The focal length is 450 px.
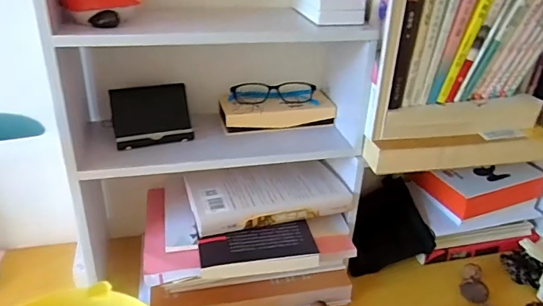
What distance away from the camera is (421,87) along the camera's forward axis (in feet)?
1.934

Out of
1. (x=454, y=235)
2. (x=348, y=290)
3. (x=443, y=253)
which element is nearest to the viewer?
(x=348, y=290)

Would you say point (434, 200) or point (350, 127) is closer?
point (350, 127)

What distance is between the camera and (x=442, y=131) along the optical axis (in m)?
0.604

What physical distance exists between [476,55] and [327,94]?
0.725 feet

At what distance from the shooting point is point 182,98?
2.048 feet

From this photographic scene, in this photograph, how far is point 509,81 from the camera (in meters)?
0.631

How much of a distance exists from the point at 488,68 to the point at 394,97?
6.05 inches

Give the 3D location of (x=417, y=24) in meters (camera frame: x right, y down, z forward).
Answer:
(0.180, -0.158, 0.543)

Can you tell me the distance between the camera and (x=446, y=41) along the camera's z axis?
0.571 meters

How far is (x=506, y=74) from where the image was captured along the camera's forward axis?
0.624 meters

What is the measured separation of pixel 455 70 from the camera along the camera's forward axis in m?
0.596

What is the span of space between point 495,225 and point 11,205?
85.1 centimetres

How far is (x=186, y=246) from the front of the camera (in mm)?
603

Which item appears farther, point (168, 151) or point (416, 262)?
point (416, 262)

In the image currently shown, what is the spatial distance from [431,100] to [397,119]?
6.3 centimetres

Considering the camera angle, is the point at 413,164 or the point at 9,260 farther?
the point at 9,260

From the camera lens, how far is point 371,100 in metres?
0.577

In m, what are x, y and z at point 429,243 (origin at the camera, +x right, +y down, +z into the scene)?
(0.248, 0.141, 0.699)

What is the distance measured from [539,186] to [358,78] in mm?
421

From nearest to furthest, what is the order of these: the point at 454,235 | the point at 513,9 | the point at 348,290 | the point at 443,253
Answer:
the point at 513,9 → the point at 348,290 → the point at 443,253 → the point at 454,235

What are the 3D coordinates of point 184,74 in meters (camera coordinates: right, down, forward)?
(-0.138, -0.124, 0.705)

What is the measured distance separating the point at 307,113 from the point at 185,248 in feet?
0.835
